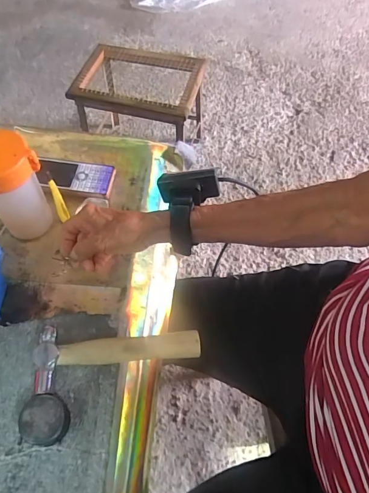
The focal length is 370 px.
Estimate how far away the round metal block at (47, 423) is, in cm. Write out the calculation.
Opposite edges: (44, 393), (44, 446)
True size ≈ 4.5 cm
Size in the image = 446 - 393 = 53 px
Depth = focal length × true size / size in the image = 370 × 4.5 / 53 = 31.4 cm
